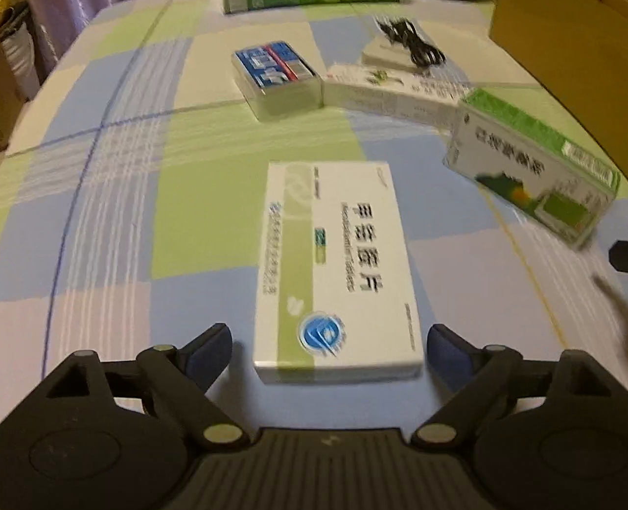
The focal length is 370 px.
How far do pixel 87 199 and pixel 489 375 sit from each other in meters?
0.27

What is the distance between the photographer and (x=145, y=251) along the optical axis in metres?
0.20

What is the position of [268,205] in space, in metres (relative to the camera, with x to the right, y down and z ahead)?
(-0.024, -0.026, 0.189)

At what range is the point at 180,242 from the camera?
0.21 meters

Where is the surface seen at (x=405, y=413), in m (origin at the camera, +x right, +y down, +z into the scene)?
(0.041, 0.072, 0.152)

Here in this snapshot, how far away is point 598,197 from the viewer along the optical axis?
0.542ft

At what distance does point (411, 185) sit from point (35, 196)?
0.29 meters

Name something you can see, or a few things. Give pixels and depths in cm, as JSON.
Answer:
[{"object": "white tablet box", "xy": [335, 267], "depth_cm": 16.8}]

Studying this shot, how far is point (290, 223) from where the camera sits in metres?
0.18

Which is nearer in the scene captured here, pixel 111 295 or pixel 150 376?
pixel 150 376

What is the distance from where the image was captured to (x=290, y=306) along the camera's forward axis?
0.513ft

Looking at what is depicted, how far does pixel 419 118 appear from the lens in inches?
10.52

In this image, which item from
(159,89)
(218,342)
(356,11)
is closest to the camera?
(218,342)

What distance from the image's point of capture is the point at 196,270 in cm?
19.6

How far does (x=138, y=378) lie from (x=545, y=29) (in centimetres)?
45.4

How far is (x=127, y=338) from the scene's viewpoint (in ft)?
0.56

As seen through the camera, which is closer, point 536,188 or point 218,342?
point 218,342

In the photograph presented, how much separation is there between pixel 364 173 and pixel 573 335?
0.511 ft
